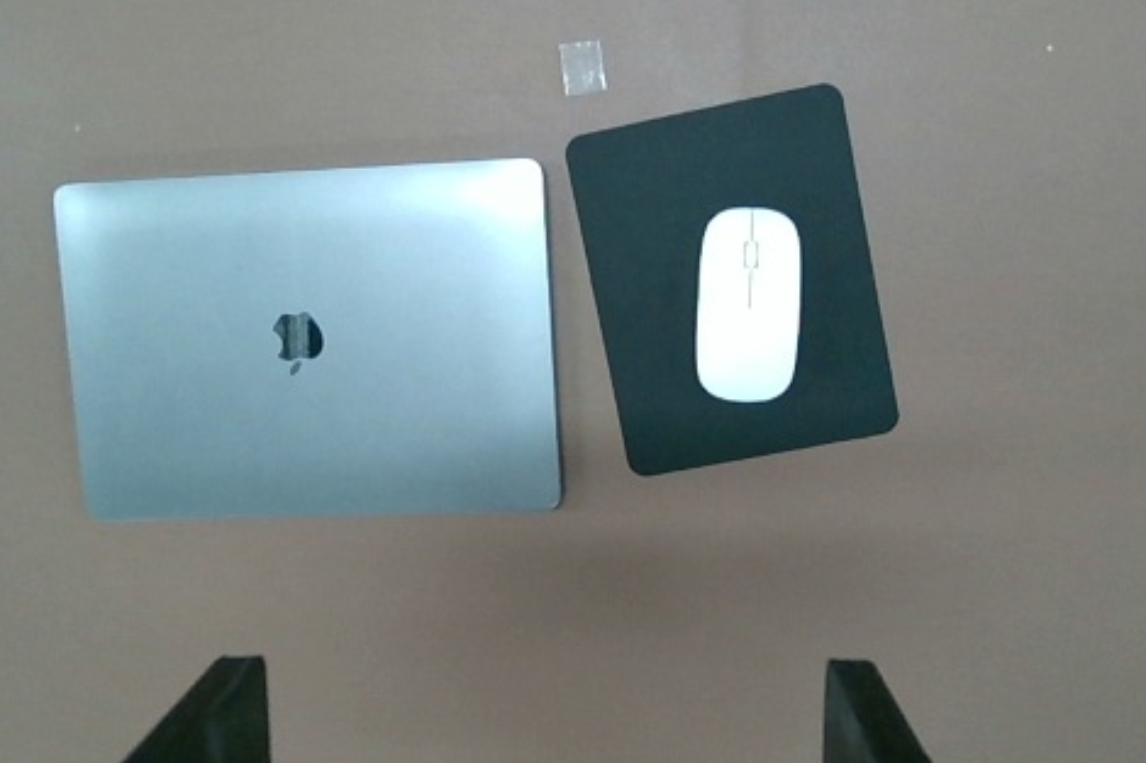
0.1 m wide hole, the white mouse at (749, 266) pass or not
Yes.
Which is bigger, really: the white mouse at (749, 266) or the silver laptop at (303, 344)?
The silver laptop.
Report the depth value at the silver laptop at (303, 344). Report lengths in metres.
0.571 m.
Where along the depth axis is the white mouse at (749, 266), counting from the camera in metres?
0.553 m.
Would a 0.4 m slot accommodate the silver laptop at (303, 344) widthwise?
Yes.
